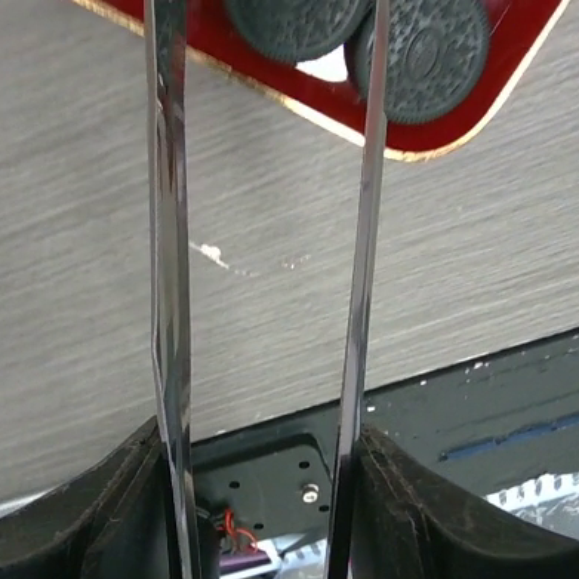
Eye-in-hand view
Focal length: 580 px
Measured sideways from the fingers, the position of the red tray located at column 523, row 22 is 8.5 cm right.
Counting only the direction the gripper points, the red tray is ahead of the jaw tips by 12.3 cm.
